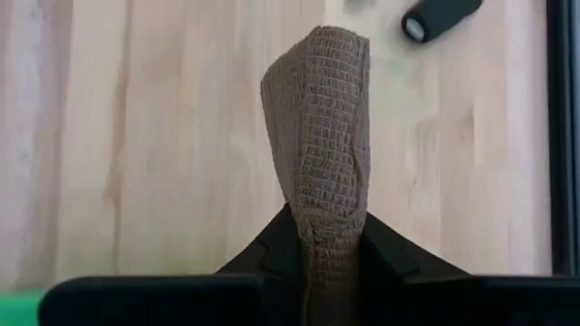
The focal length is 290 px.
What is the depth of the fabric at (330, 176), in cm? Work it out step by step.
Physical size ≈ 2.6 cm
Opposite edges: (277, 176), (368, 176)
Apparent size = 368 - 277 = 91 px
Distance from the camera = focal length · physical size / apparent size = 290 · 2.6 / 91 = 8.3 cm
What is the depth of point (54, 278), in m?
0.240
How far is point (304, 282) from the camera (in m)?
0.076
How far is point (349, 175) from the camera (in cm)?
7.7
